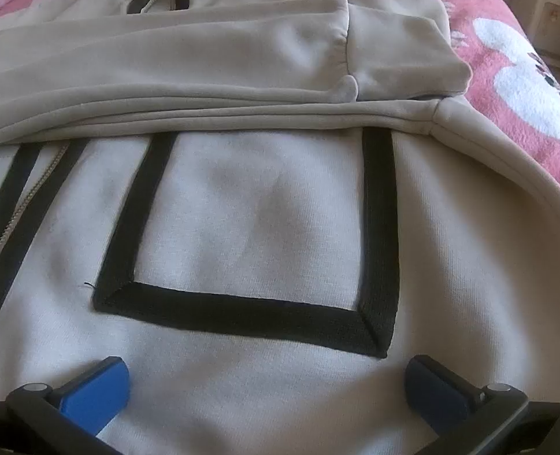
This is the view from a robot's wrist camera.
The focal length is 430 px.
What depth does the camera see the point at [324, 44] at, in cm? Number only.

24.8

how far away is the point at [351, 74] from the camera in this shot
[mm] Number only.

223

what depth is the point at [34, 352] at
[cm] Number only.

12.4

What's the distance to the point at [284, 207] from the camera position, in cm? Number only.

17.1

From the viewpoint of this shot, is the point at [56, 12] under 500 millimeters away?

Yep

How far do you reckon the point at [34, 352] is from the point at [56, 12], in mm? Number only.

373

